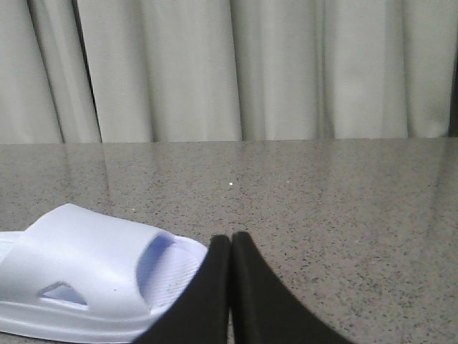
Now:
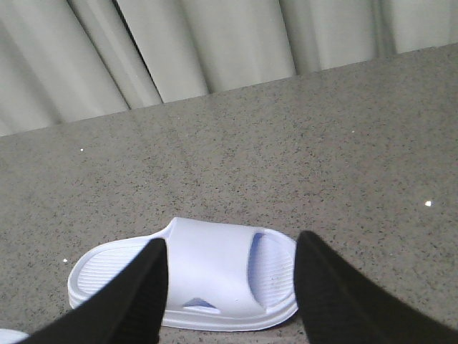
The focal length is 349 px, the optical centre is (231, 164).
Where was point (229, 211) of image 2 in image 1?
hidden
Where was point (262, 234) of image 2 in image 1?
[171, 242]
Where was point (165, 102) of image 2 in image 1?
[104, 142]
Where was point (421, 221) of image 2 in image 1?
[349, 254]
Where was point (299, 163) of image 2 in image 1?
[229, 198]
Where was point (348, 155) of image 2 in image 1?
[281, 198]
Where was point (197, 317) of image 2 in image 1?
[54, 316]
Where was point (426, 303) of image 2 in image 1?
[349, 329]
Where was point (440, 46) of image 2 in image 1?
[373, 138]
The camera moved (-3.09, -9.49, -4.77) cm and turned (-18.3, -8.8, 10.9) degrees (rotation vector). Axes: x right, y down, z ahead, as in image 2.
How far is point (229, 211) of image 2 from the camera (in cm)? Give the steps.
In image 1: hidden, so can't triangulate
Estimated depth: about 41.3 cm
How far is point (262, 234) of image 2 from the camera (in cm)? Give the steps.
In image 1: (171, 242)
Lens distortion: small
With the camera's turn undone = (171, 242) rotated by (18.3, 8.8, -10.9) degrees = (231, 134)
Disparity in y = 134 - 234 = -100 px
Pixels from centre = 134 - 164 = -30 px
Depth = (focal length * move down - pixels from centre * move ahead) / disparity = (349 * (-9.49) - (-30) * (-4.77)) / (-100) = (-3312.01 - 143.1) / (-100) = -3455.11 / (-100) = 34.6 cm
